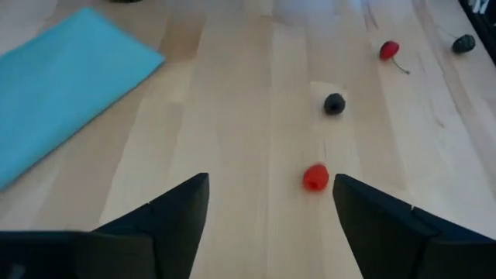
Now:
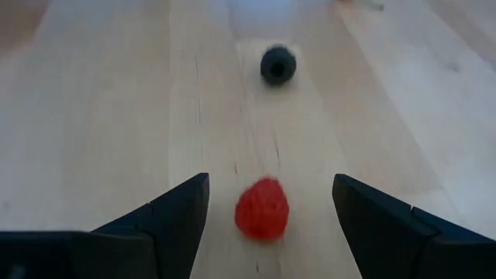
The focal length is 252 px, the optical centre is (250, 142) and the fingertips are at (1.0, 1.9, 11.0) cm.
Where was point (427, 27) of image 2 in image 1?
[434, 92]
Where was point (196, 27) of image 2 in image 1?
[286, 66]
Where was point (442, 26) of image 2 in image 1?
[444, 93]
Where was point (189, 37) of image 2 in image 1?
[282, 73]
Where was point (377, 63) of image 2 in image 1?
[392, 110]
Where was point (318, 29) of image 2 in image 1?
[362, 81]
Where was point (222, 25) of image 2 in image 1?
[303, 68]
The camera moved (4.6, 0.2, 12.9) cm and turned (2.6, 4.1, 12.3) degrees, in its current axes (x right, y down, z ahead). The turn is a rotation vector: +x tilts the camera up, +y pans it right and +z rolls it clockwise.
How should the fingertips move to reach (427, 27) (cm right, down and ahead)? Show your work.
Match in image 1: (434, 92)
Lens distortion: small
Corrected for the turn = (434, 92) rotated by (-2.6, -4.1, -12.3) degrees = (393, 72)
Disparity in y = 72 - 27 = 45 px
Pixels from centre = 72 - 142 = -70 px
Depth = (focal length * move down - pixels from centre * move ahead) / disparity = (252 * 0.2 - (-70) * 12.9) / 45 = (50.4 - (-903)) / 45 = 953.4 / 45 = 21.2 cm
Right of the camera ≈ 15.1 cm
Down from the camera ≈ -9.8 cm
From the fingertips = (right, down, depth) - fingertips = (15.1, -9.8, 21.2) - (1.0, 1.9, 11.0) = (14.1, -11.7, 10.2) cm
Would the fingertips close on that exact spot? no
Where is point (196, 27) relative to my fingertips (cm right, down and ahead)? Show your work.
Match in image 1: (286, 66)
Lens distortion: small
Corrected for the turn = (286, 66) rotated by (-2.6, -4.1, -12.3) degrees = (252, 75)
Disparity in x = 252 - 196 = 56 px
Pixels from centre = 252 - 250 = 2 px
Depth = (focal length * move right - pixels from centre * move ahead) / disparity = (252 * 4.6 - 2 * 12.9) / 56 = (1159.2 - 25.8) / 56 = 1133.4 / 56 = 20.2 cm
Right of the camera = (x - centre x) * depth / focal length = (196 - 250) * 20.2 / 252 = -4.3 cm
Down from the camera = (y - centre y) * depth / focal length = (27 - 142) * 20.2 / 252 = -9.2 cm
From the fingertips = (right, down, depth) - fingertips = (-4.3, -9.2, 20.2) - (1.0, 1.9, 11.0) = (-5.3, -11.1, 9.2) cm
Would the fingertips close on that exact spot? no
